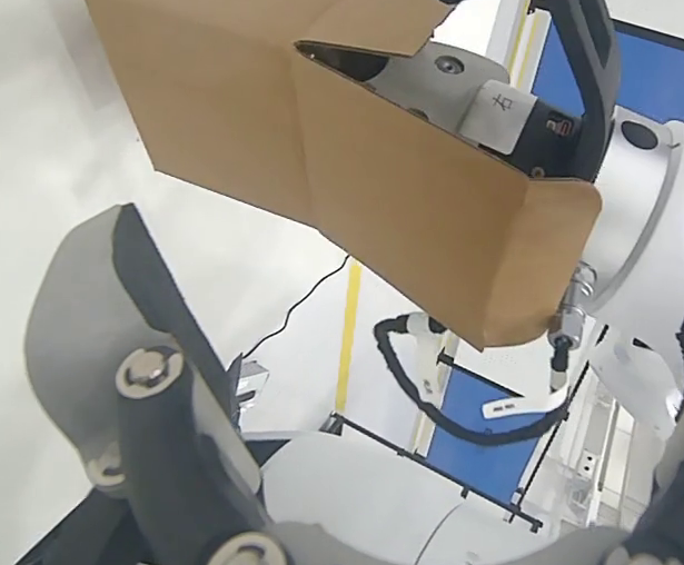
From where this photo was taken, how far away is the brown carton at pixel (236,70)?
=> Its depth is about 167 millimeters.
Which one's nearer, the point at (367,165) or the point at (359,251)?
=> The point at (367,165), by the look of it.
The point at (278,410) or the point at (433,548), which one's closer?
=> The point at (433,548).
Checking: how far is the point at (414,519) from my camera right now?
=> 519 millimeters or so.
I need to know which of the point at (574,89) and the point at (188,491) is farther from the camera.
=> The point at (574,89), it's more distant.
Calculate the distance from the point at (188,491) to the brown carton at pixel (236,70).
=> Around 130 millimeters.
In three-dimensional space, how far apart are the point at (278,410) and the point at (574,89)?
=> Roughly 2309 millimeters.
